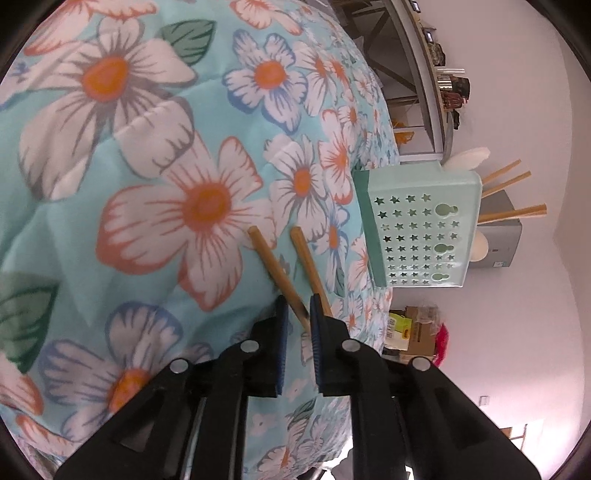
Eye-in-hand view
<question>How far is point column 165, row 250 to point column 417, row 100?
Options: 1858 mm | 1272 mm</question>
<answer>1858 mm</answer>
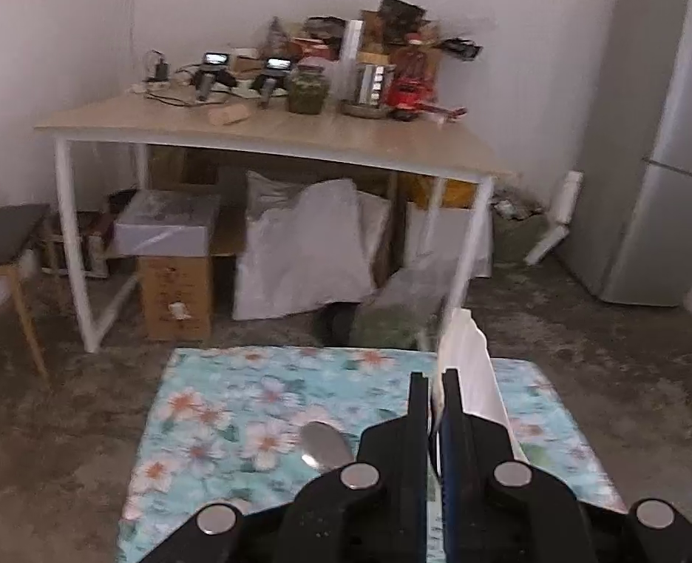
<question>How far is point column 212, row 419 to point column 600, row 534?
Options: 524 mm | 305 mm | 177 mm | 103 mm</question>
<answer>524 mm</answer>
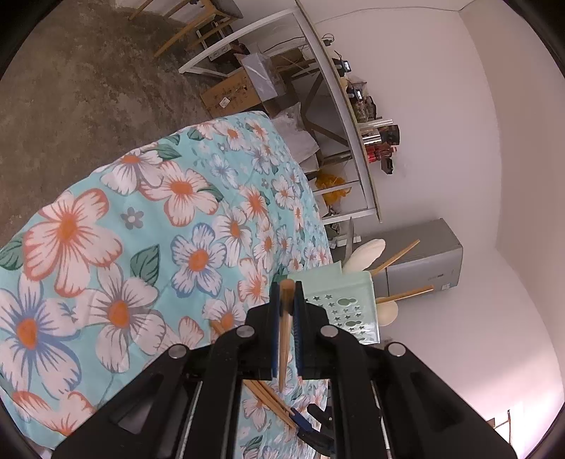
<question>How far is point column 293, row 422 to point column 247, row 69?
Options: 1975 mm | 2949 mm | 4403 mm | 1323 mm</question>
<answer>1323 mm</answer>
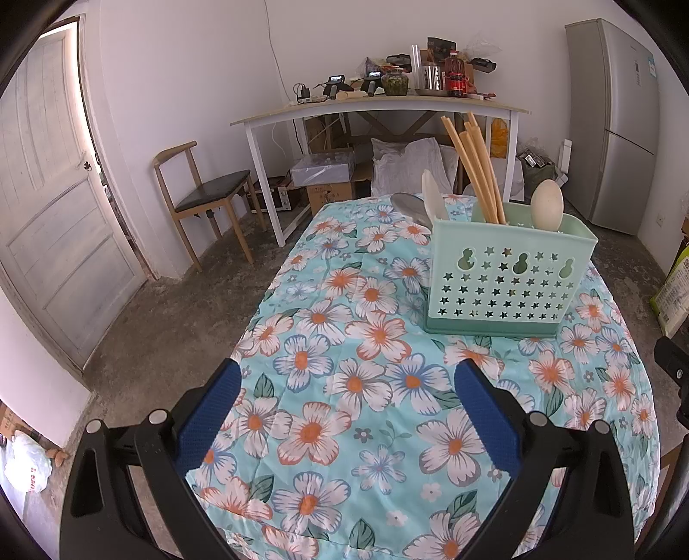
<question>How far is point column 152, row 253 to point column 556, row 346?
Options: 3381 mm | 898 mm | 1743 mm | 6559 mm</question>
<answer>1743 mm</answer>
